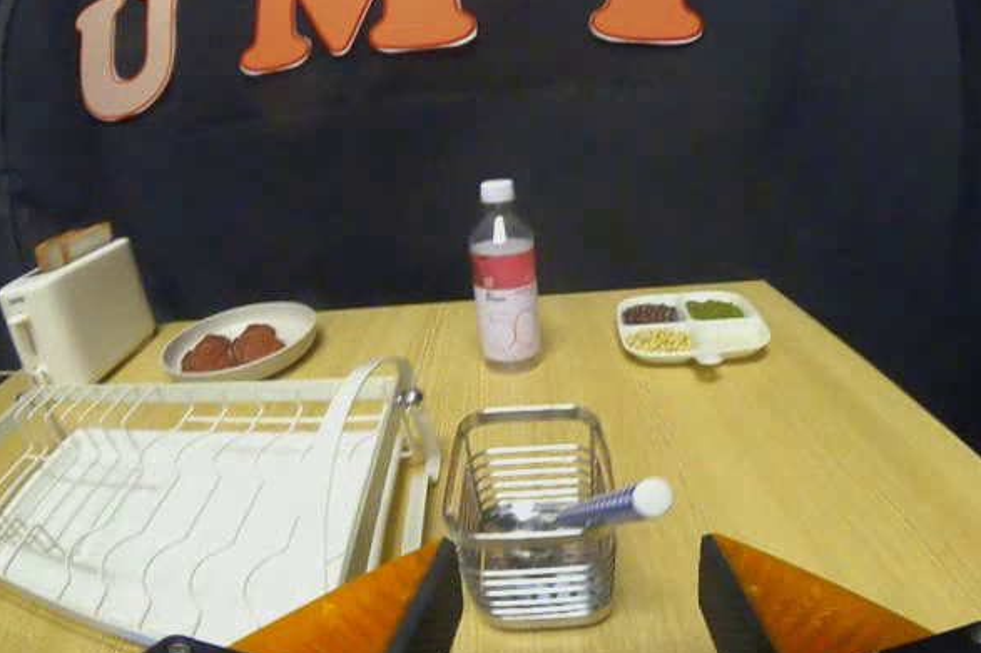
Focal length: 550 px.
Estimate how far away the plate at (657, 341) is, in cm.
57.3
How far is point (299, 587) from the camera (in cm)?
24.0
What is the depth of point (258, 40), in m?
0.58
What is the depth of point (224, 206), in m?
0.68
